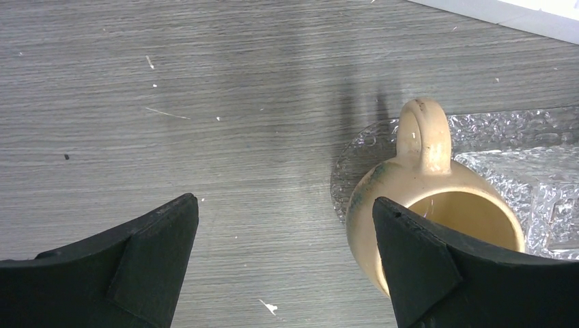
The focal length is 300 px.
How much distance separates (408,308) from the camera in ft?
0.342

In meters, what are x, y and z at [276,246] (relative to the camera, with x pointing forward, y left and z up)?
(0.273, 0.012, -0.074)

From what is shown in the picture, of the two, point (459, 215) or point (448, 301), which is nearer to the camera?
point (448, 301)

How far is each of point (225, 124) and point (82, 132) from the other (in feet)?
0.399

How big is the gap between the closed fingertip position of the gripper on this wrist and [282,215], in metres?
0.118

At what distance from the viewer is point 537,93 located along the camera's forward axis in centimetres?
23.5

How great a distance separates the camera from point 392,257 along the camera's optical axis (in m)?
0.120

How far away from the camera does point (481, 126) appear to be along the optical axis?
241 mm

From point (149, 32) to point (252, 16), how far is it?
0.081 m

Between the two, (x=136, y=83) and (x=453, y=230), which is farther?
(x=136, y=83)

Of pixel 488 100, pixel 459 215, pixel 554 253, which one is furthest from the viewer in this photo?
pixel 488 100

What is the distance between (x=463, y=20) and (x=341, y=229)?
0.194 m

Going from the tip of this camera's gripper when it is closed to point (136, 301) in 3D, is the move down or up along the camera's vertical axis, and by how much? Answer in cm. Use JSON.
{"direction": "down", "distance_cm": 2.3}

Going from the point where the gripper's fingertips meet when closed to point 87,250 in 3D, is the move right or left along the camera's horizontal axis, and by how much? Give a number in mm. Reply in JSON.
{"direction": "left", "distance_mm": 50}

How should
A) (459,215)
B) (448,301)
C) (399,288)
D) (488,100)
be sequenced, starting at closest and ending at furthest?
(448,301) → (399,288) → (459,215) → (488,100)

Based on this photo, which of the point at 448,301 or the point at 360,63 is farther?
the point at 360,63

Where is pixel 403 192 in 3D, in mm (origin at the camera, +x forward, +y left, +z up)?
(169, -66, -15)

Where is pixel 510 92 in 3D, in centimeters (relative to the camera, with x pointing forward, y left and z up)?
(23.5, -17.8, 5.9)

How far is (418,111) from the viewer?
0.567 ft

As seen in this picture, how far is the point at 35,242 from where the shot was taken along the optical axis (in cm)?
27.3

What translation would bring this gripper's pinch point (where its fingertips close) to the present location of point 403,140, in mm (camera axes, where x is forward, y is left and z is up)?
(45, -78, 35)

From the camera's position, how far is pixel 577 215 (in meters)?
0.172

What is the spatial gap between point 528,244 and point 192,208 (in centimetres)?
19.7

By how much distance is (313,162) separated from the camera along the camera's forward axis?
25.1cm

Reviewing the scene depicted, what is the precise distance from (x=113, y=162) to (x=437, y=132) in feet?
0.824

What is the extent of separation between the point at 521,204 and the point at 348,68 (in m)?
0.147

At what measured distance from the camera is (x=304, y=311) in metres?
0.292
